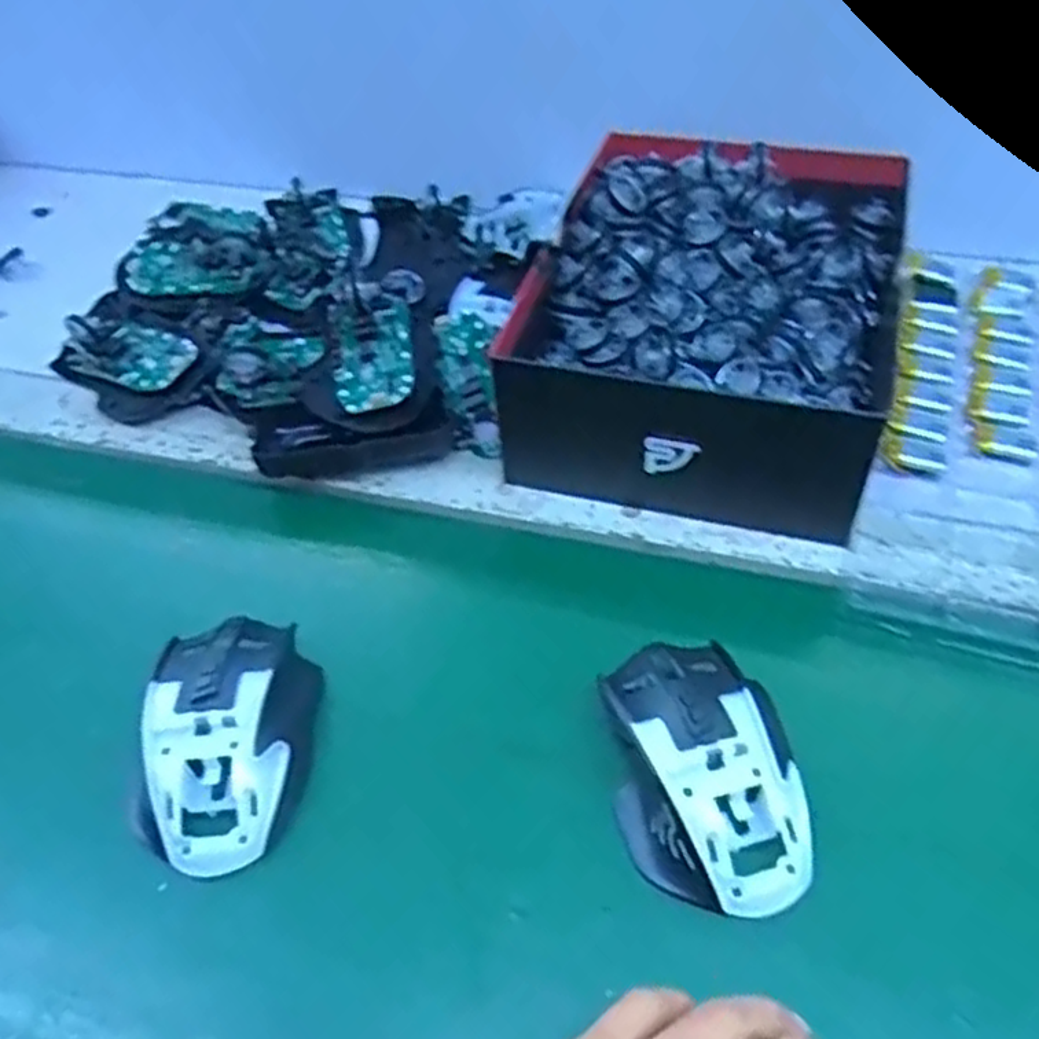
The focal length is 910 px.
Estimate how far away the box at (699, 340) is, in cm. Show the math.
Endpoints: (490, 348), (896, 348)
Real size ≈ 23.3 cm
Size in the image = 896 − 490 = 406 px
Distance from the camera = focal length × real size ÷ size in the image = 910 × 23.3 ÷ 406 = 52.2 cm
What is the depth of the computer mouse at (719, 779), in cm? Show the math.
Endpoints: (710, 641), (749, 919)
Real size ≈ 11.6 cm
Size in the image = √((749 − 710)² + (919 − 641)²) = 281 px
Distance from the camera = focal length × real size ÷ size in the image = 910 × 11.6 ÷ 281 = 37.6 cm
